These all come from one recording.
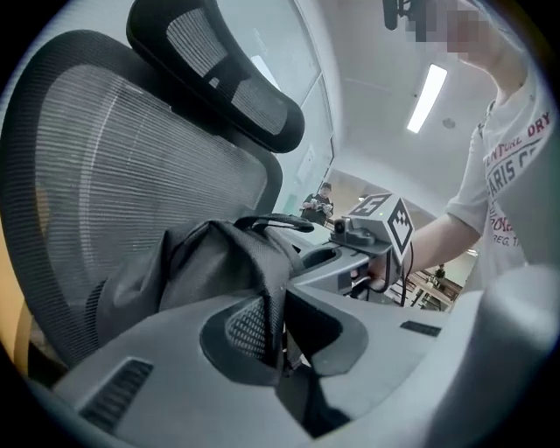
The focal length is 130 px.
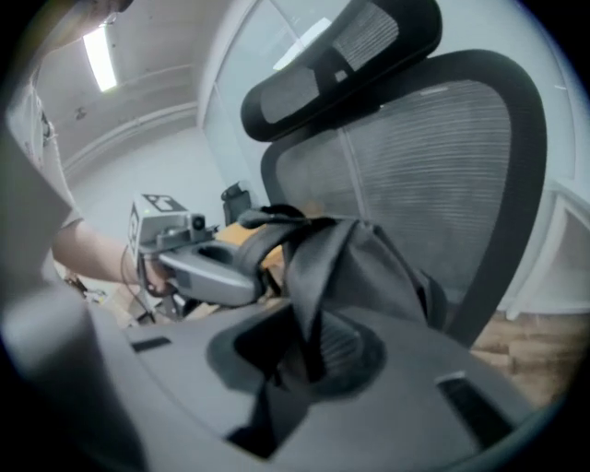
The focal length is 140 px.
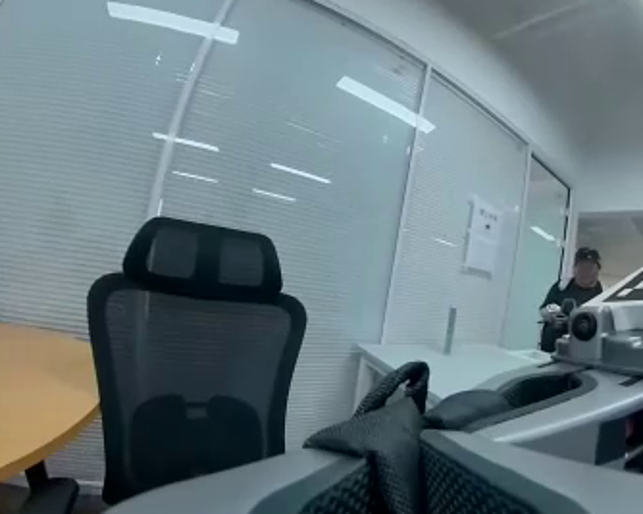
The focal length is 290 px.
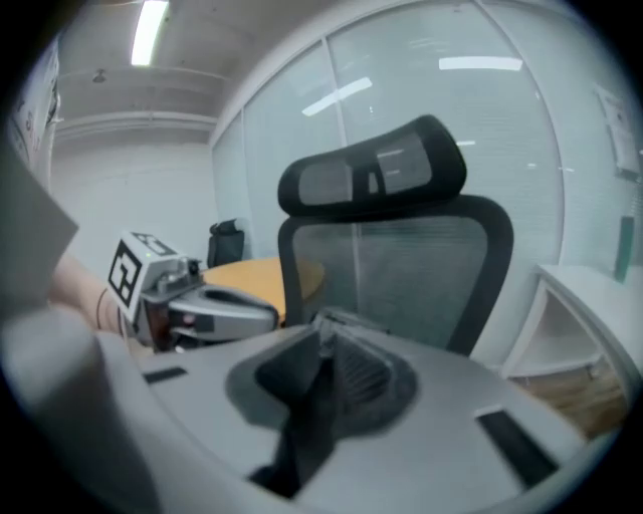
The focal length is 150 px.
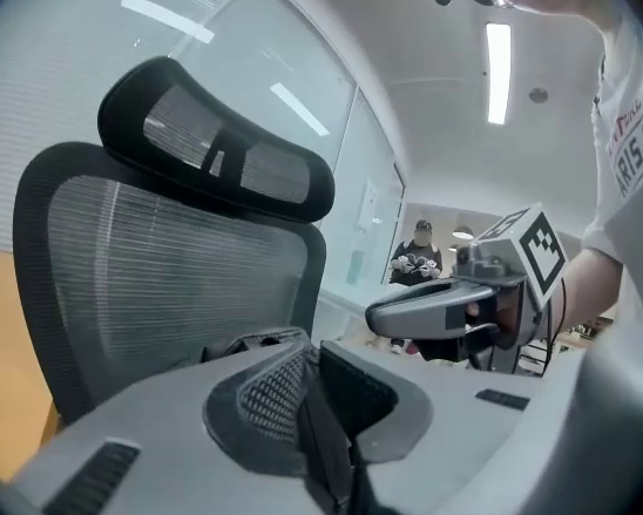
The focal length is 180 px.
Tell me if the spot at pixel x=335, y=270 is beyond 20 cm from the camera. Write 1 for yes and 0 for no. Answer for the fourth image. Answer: 1
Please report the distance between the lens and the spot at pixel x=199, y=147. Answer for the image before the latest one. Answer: approximately 162.5 cm
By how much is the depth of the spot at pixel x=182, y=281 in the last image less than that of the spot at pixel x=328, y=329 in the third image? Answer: 107.9 cm
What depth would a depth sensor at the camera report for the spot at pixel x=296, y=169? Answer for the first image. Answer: approximately 144.4 cm
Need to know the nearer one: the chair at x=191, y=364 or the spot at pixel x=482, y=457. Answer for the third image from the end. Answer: the spot at pixel x=482, y=457
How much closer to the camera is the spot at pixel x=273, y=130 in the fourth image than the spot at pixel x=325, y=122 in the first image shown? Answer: 56.7 cm
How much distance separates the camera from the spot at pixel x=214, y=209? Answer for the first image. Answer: approximately 26.3 cm
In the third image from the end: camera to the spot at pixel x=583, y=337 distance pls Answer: approximately 11.9 cm
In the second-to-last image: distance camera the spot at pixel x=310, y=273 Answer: approximately 41.8 cm
